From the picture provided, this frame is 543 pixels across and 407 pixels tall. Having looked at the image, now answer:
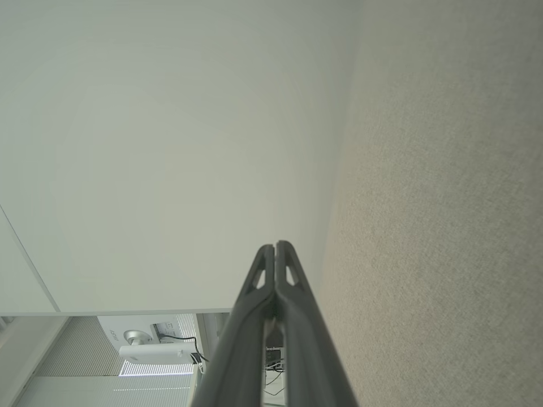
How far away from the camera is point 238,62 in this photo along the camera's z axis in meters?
0.47

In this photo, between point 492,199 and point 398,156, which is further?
point 398,156

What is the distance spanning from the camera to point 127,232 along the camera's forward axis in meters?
0.65

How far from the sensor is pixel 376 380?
11.27 inches

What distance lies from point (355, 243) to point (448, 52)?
22.2cm

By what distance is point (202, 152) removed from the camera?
1.812ft

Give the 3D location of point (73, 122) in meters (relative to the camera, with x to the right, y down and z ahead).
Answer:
(-0.356, -0.145, 0.497)

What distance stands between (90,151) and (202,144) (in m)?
0.21

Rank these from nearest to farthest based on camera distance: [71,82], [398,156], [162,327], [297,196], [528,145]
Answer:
1. [528,145]
2. [398,156]
3. [71,82]
4. [297,196]
5. [162,327]

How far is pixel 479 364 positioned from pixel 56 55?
0.64 metres

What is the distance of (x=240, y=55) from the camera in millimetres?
465

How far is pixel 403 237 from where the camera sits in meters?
0.23

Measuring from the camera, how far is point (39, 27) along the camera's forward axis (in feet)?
1.39

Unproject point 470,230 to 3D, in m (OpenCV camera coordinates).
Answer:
(0.117, 0.016, 0.162)

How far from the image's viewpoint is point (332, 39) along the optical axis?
1.513 ft

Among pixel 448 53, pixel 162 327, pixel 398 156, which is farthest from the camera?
pixel 162 327

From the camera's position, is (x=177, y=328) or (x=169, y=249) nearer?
(x=169, y=249)

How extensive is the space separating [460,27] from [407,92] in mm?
65

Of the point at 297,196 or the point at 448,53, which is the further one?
the point at 297,196

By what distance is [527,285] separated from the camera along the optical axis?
0.13m

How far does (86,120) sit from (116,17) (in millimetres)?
181

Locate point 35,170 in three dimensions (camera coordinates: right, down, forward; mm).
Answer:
(-468, -66, 544)

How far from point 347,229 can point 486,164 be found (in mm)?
235
